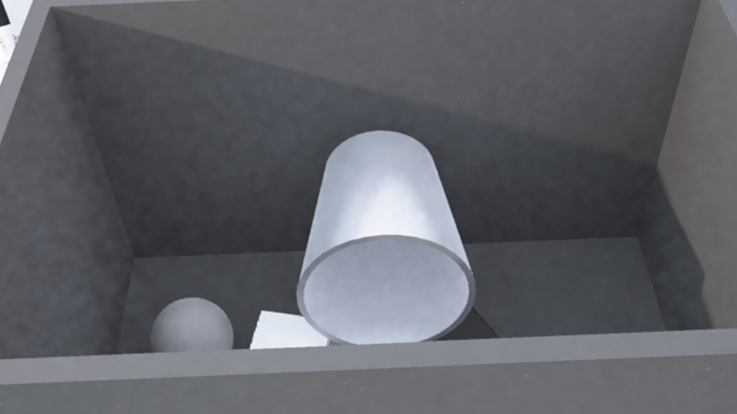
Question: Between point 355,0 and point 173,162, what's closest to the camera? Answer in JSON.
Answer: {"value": "point 355,0"}

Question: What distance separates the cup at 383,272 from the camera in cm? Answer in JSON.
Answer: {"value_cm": 44.1}

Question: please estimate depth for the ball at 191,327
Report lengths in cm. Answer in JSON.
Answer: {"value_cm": 43.1}

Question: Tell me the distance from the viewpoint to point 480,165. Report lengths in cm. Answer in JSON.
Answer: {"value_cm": 47.4}

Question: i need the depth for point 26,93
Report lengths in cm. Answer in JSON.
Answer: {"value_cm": 36.5}

